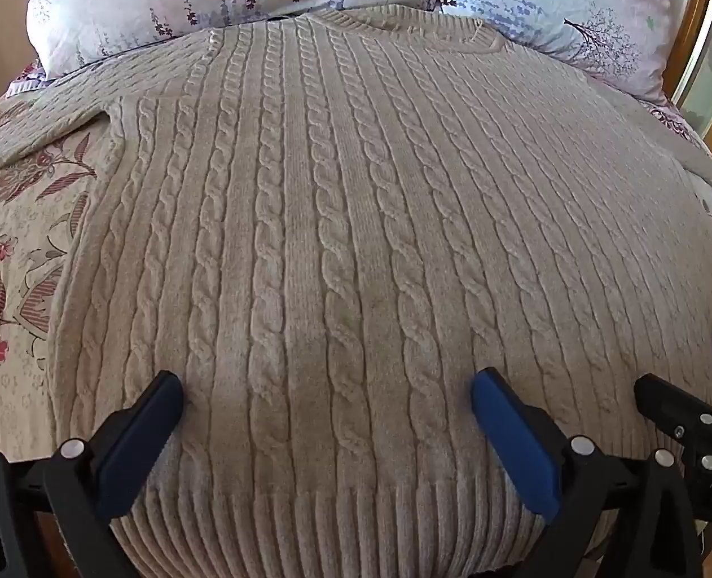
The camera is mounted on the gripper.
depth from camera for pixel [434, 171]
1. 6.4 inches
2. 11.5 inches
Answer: 1. 6.4 inches
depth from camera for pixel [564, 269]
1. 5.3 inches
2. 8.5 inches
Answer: 1. 5.3 inches
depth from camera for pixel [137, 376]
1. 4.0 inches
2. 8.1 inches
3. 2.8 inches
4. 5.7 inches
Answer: 1. 4.0 inches
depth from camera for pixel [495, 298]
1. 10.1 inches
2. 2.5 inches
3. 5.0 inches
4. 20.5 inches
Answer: 3. 5.0 inches
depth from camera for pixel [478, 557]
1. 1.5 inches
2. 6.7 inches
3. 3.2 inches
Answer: 3. 3.2 inches
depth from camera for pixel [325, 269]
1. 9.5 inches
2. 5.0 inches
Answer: 2. 5.0 inches
